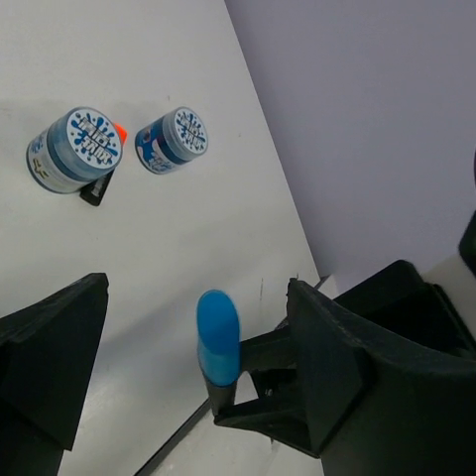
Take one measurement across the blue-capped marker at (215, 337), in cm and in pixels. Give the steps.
True size: about 1.5 cm
Edges: (198, 338), (239, 337)
Apparent size = sqrt((239 - 198)^2 + (338 - 337)^2) = 41 px
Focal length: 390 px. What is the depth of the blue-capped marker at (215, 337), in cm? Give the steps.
Distance from the camera = focal length * true size / apparent size = 390 * 1.5 / 41 = 14.3 cm
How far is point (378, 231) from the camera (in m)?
0.79
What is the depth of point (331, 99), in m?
0.76
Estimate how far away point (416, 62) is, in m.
0.67
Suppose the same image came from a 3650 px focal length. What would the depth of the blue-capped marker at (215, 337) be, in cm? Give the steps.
Distance from the camera = focal length * true size / apparent size = 3650 * 1.5 / 41 = 133.5 cm
